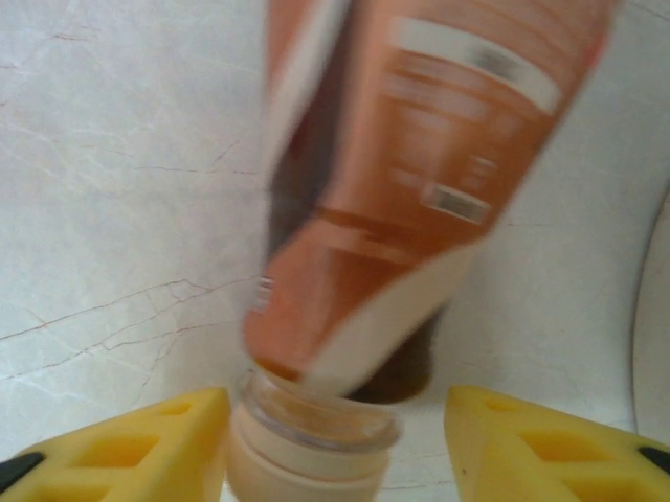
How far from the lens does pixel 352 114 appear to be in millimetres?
66

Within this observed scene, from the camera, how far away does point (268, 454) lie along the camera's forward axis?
0.08 meters

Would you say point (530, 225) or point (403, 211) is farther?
point (530, 225)

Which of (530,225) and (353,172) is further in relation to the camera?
(530,225)

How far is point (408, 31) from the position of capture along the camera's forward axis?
62mm

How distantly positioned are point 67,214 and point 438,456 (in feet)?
0.35

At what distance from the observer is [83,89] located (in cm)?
9.8

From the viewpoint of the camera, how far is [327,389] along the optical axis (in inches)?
2.84

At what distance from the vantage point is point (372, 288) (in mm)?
69

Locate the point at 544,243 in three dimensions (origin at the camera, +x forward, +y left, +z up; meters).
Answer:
(0.104, -0.055, 0.002)

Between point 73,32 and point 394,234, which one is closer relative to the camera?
point 394,234

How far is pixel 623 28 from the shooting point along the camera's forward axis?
4.14 inches

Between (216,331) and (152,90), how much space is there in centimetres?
6.0

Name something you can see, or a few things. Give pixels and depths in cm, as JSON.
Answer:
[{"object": "pale cap", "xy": [305, 455], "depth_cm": 7.5}, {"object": "orange label", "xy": [419, 178], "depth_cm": 6.6}]

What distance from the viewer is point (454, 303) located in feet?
0.34

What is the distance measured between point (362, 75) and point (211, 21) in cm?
5.6

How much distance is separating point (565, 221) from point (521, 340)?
0.107 feet

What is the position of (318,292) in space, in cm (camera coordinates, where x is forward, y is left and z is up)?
(6.9, 0.2, -0.7)
